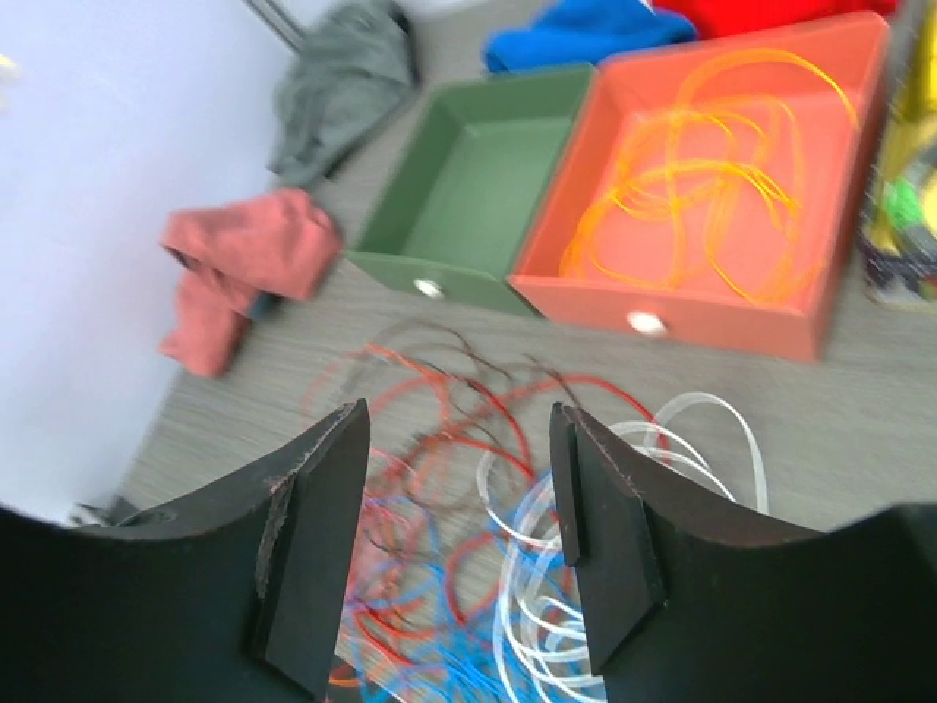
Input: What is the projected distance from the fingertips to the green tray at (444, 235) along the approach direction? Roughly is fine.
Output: I'd say 14 in.
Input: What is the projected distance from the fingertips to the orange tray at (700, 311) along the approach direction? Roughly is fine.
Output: I'd say 6 in.
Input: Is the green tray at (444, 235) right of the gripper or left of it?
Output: Should be left.
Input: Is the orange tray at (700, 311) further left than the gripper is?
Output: no
